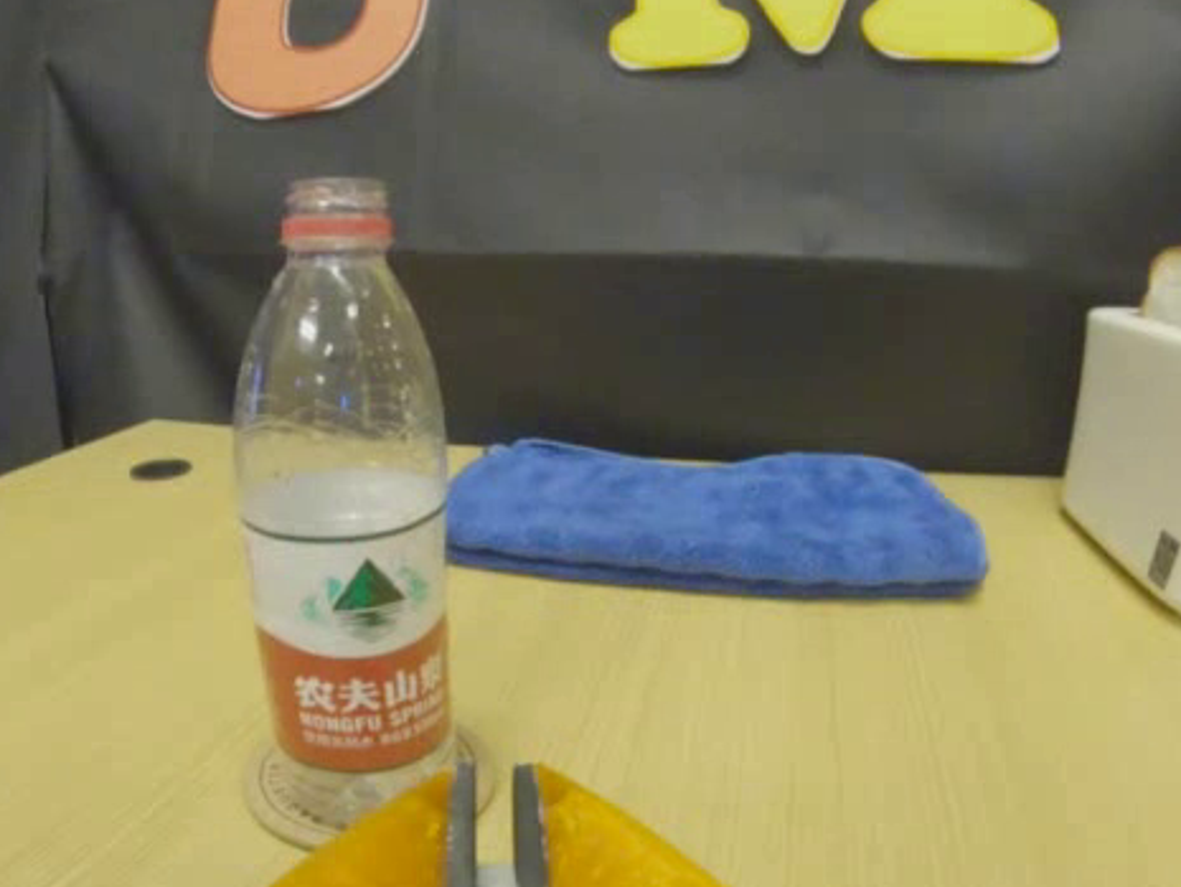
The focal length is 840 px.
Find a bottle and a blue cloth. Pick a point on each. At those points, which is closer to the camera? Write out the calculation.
Bottle: at (333, 374), depth ≈ 21.2 cm
Blue cloth: at (808, 527), depth ≈ 47.3 cm
Comparison: 21.2 < 47.3
Answer: bottle
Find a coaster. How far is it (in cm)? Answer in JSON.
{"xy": [278, 806], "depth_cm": 26.6}
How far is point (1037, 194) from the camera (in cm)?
51.1
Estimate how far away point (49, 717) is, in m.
0.326
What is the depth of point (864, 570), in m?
0.424
